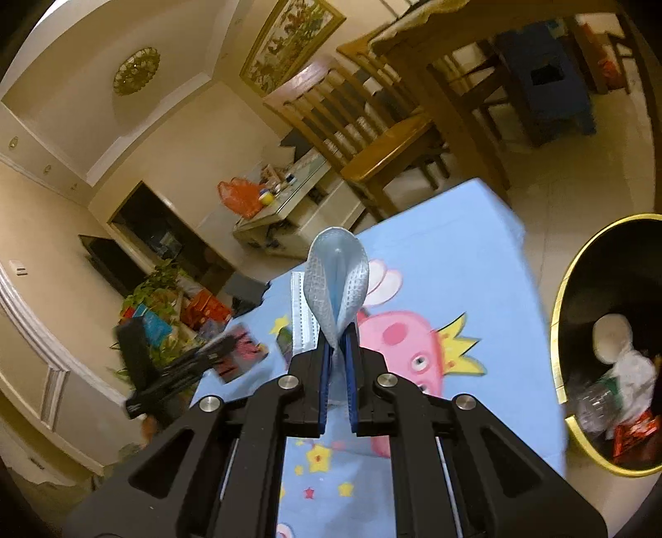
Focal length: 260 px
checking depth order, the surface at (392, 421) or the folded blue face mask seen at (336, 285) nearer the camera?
The surface at (392, 421)
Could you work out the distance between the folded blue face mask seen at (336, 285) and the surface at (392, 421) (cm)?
5.7 cm
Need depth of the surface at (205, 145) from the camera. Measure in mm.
3002 mm
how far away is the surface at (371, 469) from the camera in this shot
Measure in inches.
5.7 in
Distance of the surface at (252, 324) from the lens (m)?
0.495 m
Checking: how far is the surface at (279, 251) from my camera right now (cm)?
211.0 cm
